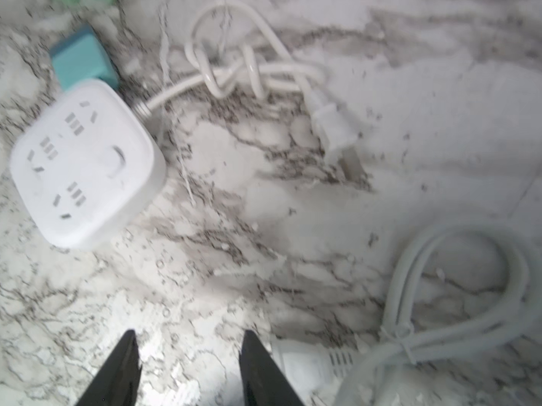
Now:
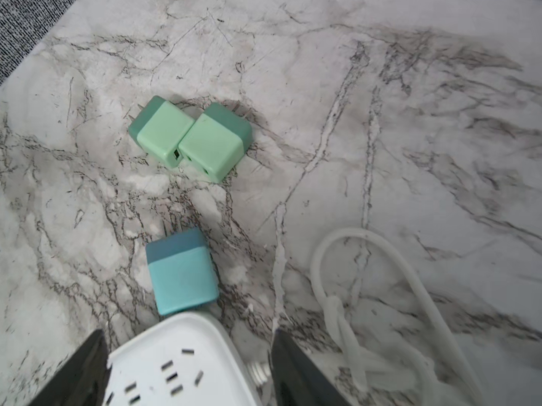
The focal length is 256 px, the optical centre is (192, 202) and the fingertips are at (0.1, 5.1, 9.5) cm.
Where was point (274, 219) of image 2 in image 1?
[158, 16]
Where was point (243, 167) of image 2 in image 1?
out of view
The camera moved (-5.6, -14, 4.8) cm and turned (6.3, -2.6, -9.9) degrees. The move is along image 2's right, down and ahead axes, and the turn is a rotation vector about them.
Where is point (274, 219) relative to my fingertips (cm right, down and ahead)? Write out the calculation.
Same point in image 1: (158, 16)
Lens distortion: small, but non-square pixels can throw off triangulation
Depth by eye: about 19.2 cm
Right of the camera = (x - centre x) * depth / focal length = (274 - 192) * 19.2 / 256 = 6.1 cm
Down from the camera = (y - centre y) * depth / focal length = (219 - 202) * 19.2 / 256 = 1.3 cm
From the fingertips = (right, down, depth) - fingertips = (6.1, 1.3, 19.2) - (0.1, 5.1, 9.5) = (6.0, -3.8, 9.7) cm
Between the fingers? no
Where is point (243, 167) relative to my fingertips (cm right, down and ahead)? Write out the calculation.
Same point in image 1: out of view, so can't triangulate
Depth by eye: about 21.1 cm
Right of the camera: about 4.2 cm
Down from the camera: about -2.7 cm
From the fingertips = (right, down, depth) - fingertips = (4.2, -2.7, 21.1) - (0.1, 5.1, 9.5) = (4.1, -7.8, 11.6) cm
Between the fingers? no
